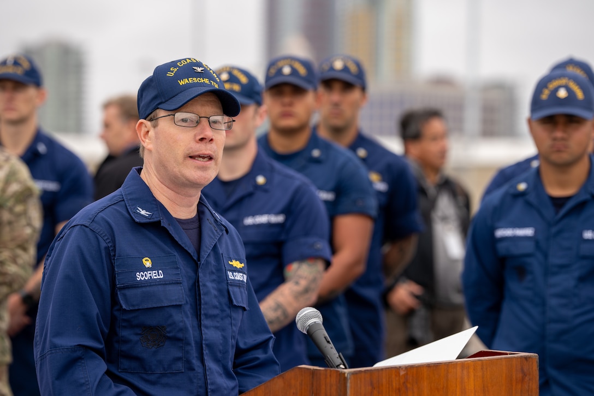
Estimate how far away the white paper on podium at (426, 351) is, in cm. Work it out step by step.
Edges: (373, 367), (477, 328)
Physical size across the view ≈ 34.9 cm
Size in pixels = √((477 - 373)² + (367 - 328)²) = 111 px
Focal length ≈ 1590 px
Distance from the camera = focal length · physical size / size in pixels = 1590 · 34.9 / 111 = 499.9 cm
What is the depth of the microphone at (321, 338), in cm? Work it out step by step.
Edges: (303, 308), (334, 368)
Physical size across the view ≈ 20.5 cm
Size in pixels = √((334 - 303)² + (368 - 308)²) = 68 px
Distance from the camera = focal length · physical size / size in pixels = 1590 · 20.5 / 68 = 479.3 cm
